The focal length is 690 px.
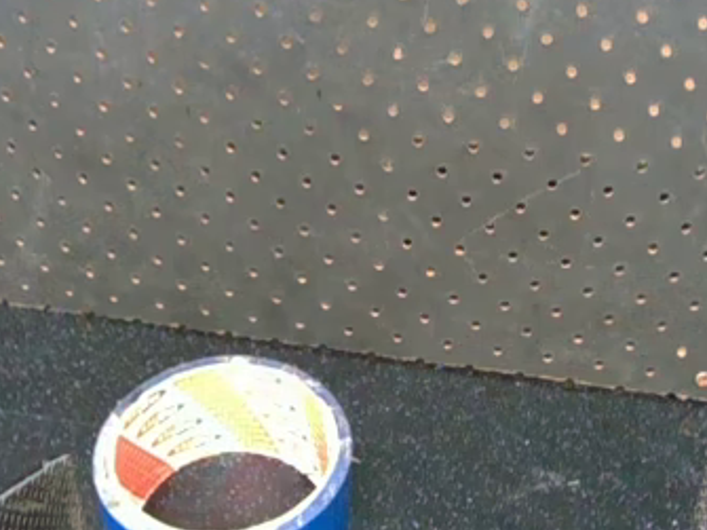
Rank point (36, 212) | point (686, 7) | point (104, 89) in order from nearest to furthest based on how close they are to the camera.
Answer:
point (686, 7) < point (104, 89) < point (36, 212)

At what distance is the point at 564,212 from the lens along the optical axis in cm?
31.7

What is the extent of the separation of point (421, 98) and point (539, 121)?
54 mm

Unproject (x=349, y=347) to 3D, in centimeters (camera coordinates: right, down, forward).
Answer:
(-0.1, 4.3, 36.9)

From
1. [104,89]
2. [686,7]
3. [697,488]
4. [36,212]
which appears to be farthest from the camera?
[36,212]

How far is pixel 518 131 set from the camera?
12.08 inches

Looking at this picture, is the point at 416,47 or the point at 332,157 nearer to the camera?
the point at 416,47

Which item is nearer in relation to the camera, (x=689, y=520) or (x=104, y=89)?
(x=689, y=520)

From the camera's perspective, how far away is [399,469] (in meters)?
0.30

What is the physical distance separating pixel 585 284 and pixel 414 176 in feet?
0.32

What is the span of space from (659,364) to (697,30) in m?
0.16

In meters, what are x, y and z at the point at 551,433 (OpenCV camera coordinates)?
(0.094, 0.080, 0.323)

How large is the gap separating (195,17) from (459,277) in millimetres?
174

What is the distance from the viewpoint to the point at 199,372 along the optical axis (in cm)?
28.6

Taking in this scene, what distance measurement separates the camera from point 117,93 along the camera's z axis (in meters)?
0.34

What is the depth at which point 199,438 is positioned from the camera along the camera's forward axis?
0.30 meters

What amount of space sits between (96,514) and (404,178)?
19.4 centimetres

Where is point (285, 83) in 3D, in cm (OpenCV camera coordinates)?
(-3.1, -8.4, 32.1)

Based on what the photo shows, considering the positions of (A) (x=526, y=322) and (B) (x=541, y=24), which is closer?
(B) (x=541, y=24)

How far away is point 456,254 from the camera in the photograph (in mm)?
336

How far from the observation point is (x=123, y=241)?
371 mm

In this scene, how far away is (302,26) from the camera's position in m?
0.31

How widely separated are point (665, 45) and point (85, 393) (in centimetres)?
30.7
